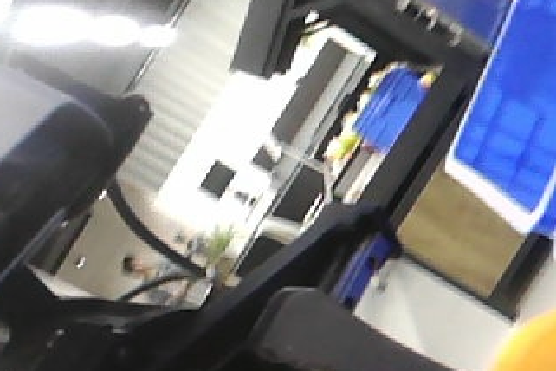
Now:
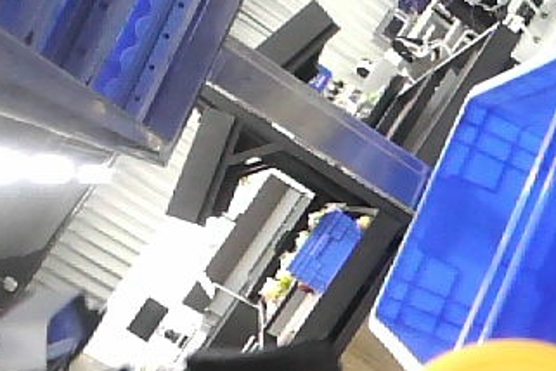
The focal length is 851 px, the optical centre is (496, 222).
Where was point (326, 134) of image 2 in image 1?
out of view
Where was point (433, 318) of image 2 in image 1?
[513, 162]
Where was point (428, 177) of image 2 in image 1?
[508, 9]
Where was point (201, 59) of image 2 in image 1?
out of view
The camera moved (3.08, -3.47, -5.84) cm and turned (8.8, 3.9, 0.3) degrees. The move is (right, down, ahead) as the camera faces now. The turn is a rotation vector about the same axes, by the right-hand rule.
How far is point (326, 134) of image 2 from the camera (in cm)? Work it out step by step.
Match in image 1: out of view, so can't triangulate
Estimated depth ~ 106.7 cm
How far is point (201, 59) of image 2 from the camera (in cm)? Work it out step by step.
Match in image 1: out of view, so can't triangulate
Estimated depth ~ 99.1 cm
